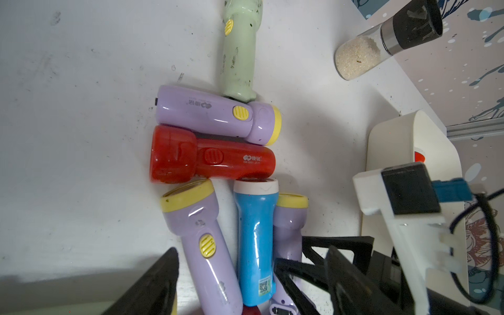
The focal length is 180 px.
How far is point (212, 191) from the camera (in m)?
0.154
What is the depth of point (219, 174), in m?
0.163
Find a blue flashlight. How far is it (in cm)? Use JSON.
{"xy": [256, 194], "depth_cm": 16.9}
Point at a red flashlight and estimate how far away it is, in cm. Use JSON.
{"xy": [184, 156], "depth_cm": 14.0}
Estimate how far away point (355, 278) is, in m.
0.071
